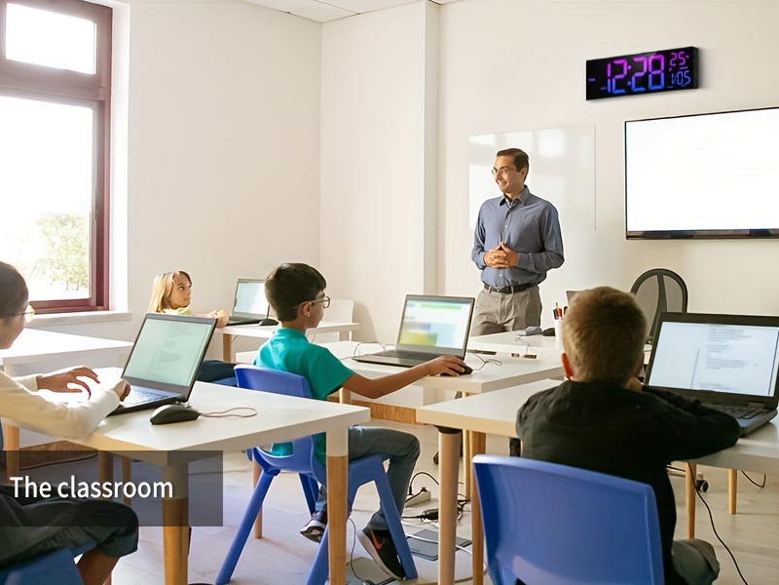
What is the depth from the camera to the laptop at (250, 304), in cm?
539.5
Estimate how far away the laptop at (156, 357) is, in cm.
235.2
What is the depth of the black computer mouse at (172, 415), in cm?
203.9
